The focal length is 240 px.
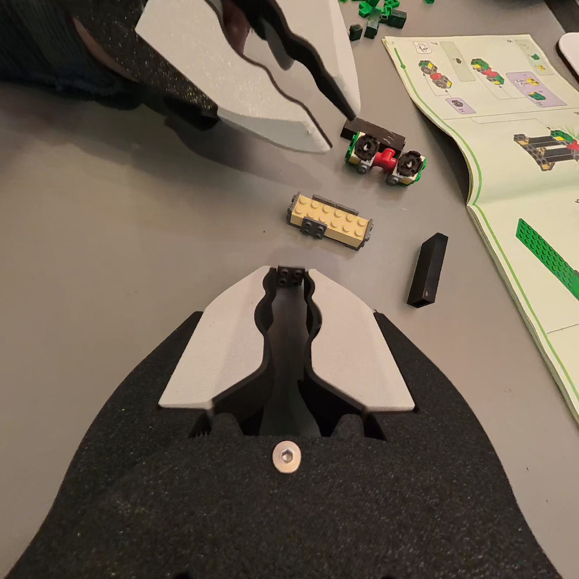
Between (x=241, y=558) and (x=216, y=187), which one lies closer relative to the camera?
(x=241, y=558)

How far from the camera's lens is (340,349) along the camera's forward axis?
0.257 ft

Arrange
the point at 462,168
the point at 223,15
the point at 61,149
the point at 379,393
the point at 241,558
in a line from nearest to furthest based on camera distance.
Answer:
the point at 241,558, the point at 379,393, the point at 223,15, the point at 61,149, the point at 462,168

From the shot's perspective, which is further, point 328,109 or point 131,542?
point 328,109

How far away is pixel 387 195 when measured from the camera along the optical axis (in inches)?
7.15

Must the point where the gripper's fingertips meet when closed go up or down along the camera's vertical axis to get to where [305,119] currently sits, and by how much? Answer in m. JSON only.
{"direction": "up", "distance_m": 0.067}

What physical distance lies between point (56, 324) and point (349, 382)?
158 millimetres

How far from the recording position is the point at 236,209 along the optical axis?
0.542 ft

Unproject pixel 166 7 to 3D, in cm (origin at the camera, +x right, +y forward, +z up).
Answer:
(-4.9, 9.6, 11.2)

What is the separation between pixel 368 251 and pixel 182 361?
13.5 cm

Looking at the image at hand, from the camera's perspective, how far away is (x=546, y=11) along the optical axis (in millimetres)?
283

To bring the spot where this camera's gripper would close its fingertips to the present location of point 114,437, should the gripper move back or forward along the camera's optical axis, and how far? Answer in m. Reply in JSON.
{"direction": "back", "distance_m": 0.087}

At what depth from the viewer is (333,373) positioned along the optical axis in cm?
7.1

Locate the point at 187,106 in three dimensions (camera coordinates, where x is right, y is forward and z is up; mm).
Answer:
(-78, 187, 141)

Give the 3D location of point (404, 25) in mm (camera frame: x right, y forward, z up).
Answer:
(114, 242, 263)

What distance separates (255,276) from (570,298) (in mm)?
218

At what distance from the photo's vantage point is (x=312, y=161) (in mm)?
184

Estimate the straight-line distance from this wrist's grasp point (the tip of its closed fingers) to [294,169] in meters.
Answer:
0.087

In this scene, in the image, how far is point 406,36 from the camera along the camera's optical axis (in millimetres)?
242

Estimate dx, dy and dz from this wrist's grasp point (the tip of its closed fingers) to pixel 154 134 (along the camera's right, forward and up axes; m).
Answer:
(-0.098, 0.033, 0.103)

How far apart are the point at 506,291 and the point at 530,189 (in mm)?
92

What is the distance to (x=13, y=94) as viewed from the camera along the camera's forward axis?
0.172m

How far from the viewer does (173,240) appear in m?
0.154

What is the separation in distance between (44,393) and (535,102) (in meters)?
0.429

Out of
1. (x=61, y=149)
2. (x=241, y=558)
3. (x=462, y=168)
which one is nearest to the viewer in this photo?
(x=241, y=558)

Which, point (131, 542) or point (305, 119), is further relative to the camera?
point (305, 119)

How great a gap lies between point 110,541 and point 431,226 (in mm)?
210
